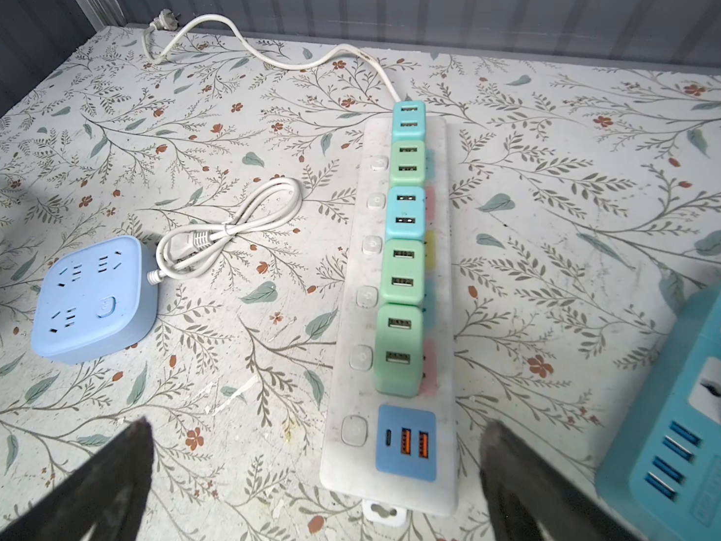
- To approach the blue square socket block at pixel [95, 300] from the side facing the teal socket cube at pixel [703, 423], do I come in from the left or right, in the camera view?
- Right
- Which direction should the blue square socket block at pixel [95, 300] be pushed, away from the camera or toward the camera, so it ends up the same distance from the lens as the teal socket cube at pixel [703, 423]?
- Toward the camera
- For a loop over y counting up from 0 in top-left-origin pixel coordinates, which is reached first, the teal socket cube at pixel [703, 423] or the blue square socket block at pixel [95, 300]?
- The blue square socket block
- Would a camera move just long enough to touch the blue square socket block at pixel [95, 300] be too short to touch the teal socket cube at pixel [703, 423]?
- No
- If a pointer landed on the white power strip when it was meant for the teal socket cube at pixel [703, 423], which direction would correct it, right or left?
- Right
- Turn this photo 90° to the right: does the blue square socket block at pixel [95, 300] end up above or below the white power strip?
- Above
